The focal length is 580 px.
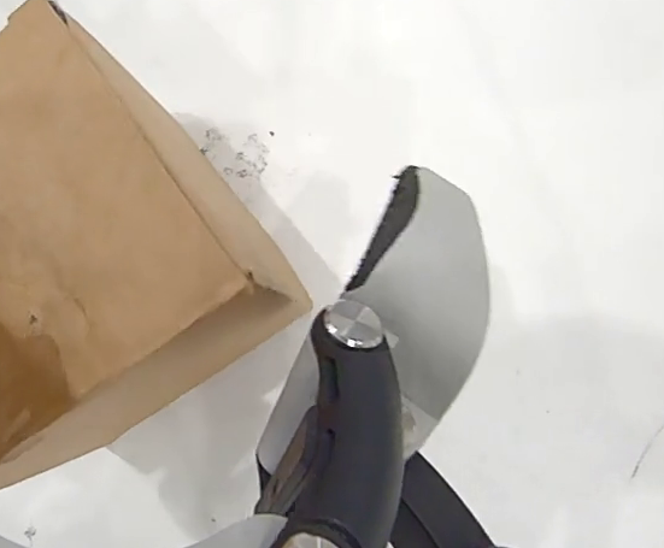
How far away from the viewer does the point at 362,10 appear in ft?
0.606

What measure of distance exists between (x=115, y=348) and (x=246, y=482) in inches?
3.37

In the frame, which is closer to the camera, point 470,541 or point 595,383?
point 470,541

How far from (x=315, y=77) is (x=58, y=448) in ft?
0.427

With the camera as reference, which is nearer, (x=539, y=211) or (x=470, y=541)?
(x=470, y=541)

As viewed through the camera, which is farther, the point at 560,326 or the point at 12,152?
the point at 560,326

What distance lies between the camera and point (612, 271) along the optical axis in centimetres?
17.2

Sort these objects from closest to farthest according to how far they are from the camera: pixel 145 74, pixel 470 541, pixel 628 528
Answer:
pixel 470 541 → pixel 628 528 → pixel 145 74

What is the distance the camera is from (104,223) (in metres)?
0.104

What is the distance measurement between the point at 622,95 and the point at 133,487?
178 millimetres

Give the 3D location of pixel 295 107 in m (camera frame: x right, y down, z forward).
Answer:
(-0.011, -0.051, 0.185)

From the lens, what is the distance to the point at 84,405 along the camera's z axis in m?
0.109

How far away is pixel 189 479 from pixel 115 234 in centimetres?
10.0

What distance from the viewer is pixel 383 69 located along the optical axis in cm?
18.3

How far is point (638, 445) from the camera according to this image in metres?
0.169

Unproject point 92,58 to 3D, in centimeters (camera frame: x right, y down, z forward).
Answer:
(-4.7, -4.2, 10.4)

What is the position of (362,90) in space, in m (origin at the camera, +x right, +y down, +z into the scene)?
(0.009, -0.055, 0.183)

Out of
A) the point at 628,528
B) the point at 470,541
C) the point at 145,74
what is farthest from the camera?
the point at 145,74

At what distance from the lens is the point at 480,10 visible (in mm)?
181

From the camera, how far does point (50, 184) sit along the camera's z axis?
0.338 feet

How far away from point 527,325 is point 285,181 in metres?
0.075

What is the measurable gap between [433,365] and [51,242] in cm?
7.0

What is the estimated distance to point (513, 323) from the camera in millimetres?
174
